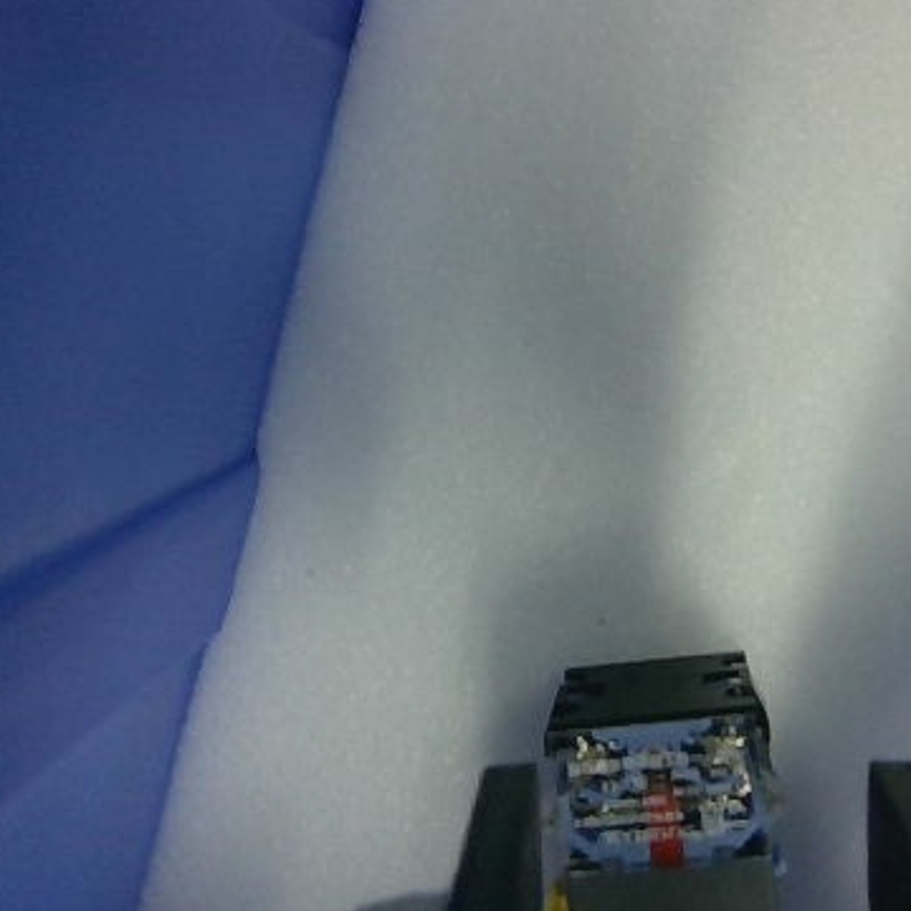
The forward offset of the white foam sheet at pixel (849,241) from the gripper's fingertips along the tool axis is 0.051 meters.
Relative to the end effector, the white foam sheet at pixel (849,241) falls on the right.
